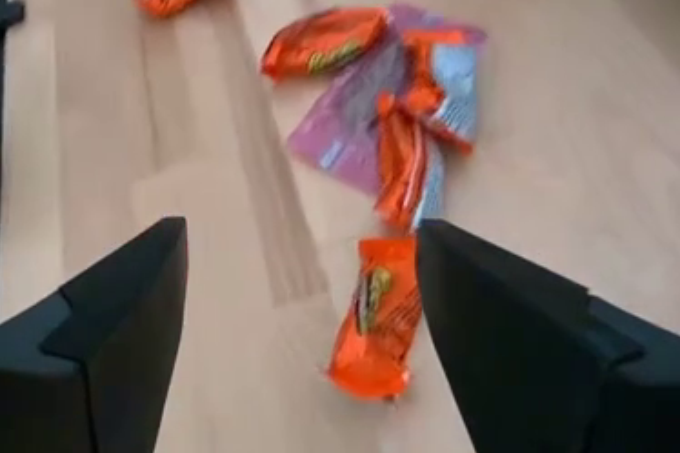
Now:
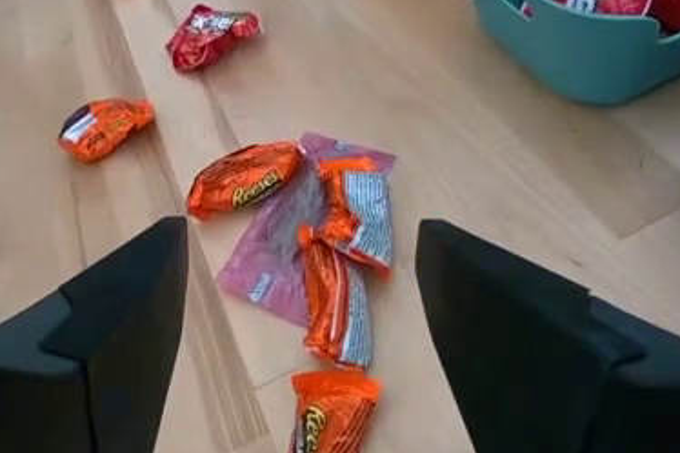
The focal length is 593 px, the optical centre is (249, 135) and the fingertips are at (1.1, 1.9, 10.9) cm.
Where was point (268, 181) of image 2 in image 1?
[347, 48]
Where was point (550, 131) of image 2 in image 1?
[671, 19]
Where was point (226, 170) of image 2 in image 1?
[304, 33]
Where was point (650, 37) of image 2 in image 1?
out of view
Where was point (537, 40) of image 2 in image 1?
out of view
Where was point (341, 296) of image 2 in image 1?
[418, 165]
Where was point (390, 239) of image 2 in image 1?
[474, 115]
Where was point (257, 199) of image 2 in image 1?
[334, 66]
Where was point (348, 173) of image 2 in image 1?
[436, 45]
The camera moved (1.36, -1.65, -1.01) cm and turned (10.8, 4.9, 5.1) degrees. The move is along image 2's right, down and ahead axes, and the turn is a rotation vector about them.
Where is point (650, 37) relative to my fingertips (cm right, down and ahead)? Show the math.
Same point in image 1: out of view, so can't triangulate
Depth by eye ≈ 26.4 cm
Right of the camera ≈ 18.0 cm
Down from the camera ≈ -4.4 cm
From the fingertips = (right, down, depth) - fingertips = (18.0, -4.4, 26.4) - (1.1, 1.9, 10.9) = (16.9, -6.3, 15.5) cm
Between the fingers? no
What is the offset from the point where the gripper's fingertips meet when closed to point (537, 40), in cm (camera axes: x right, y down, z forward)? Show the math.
Same point in image 1: out of view, so can't triangulate
Depth by eye ≈ 31.3 cm
Right of the camera = (x - centre x) * depth / focal length = (537 - 249) * 31.3 / 593 = 15.2 cm
Down from the camera = (y - centre y) * depth / focal length = (40 - 135) * 31.3 / 593 = -5.0 cm
From the fingertips = (right, down, depth) - fingertips = (15.2, -5.0, 31.3) - (1.1, 1.9, 10.9) = (14.1, -6.9, 20.4) cm
Between the fingers? no
